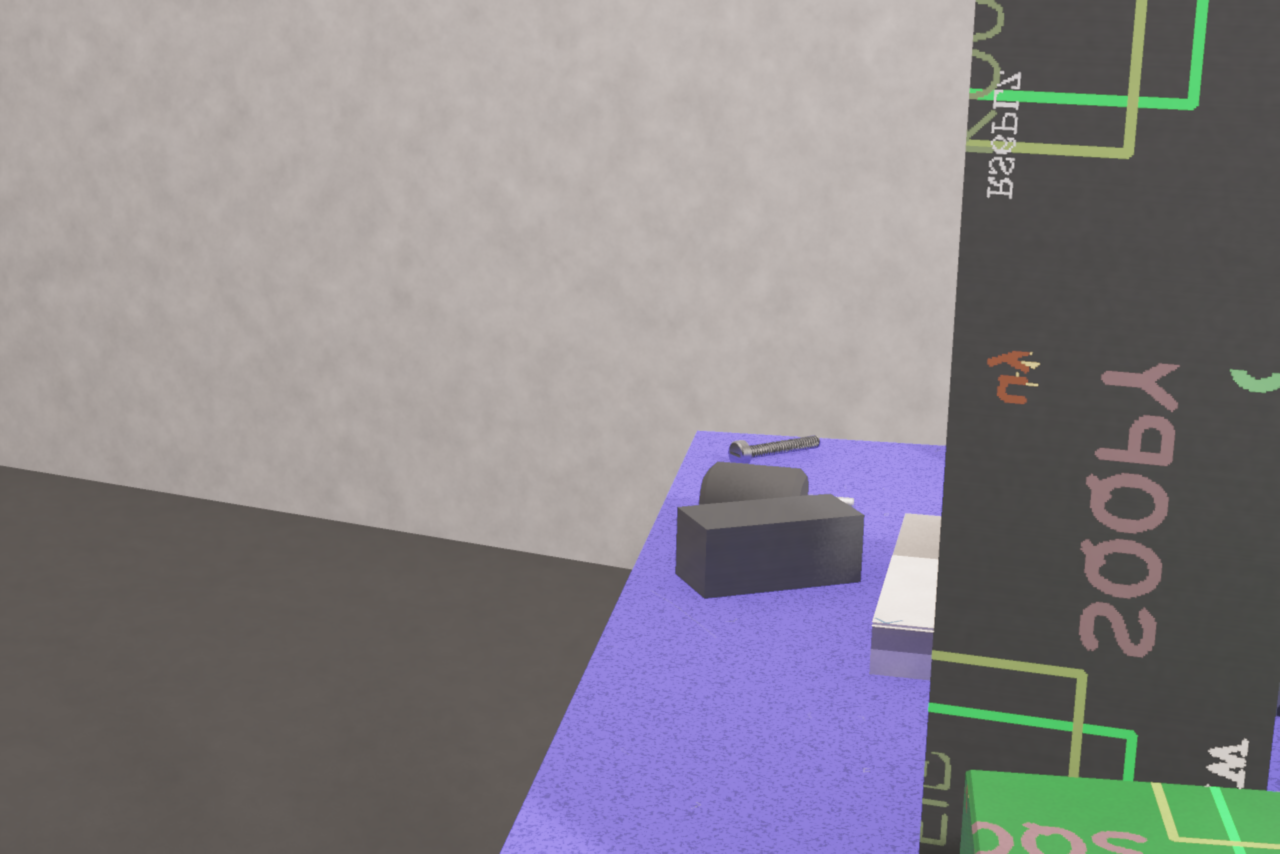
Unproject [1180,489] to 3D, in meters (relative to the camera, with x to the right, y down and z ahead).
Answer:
(0.099, 0.011, 0.356)

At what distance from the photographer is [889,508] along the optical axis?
0.77 metres

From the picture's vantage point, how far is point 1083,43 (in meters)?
0.34

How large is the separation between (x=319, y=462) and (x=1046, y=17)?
3.42m

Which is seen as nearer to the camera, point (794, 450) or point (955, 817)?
point (955, 817)

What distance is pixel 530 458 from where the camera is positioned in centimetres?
349.8

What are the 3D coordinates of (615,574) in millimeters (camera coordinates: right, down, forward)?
(-44, 262, 3436)

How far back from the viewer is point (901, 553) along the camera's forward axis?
0.66 metres

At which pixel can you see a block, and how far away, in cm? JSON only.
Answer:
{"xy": [769, 545], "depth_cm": 66.9}

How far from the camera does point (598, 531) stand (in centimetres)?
347.6

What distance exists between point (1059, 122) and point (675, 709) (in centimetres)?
27.2

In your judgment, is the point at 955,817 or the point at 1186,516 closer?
the point at 1186,516

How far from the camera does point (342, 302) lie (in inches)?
141.10

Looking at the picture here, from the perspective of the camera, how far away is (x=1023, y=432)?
1.186ft

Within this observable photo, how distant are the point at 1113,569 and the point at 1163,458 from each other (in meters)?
0.02

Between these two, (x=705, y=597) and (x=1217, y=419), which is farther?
(x=705, y=597)

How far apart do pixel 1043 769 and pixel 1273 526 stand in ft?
0.21

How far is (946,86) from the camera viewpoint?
304.4 centimetres
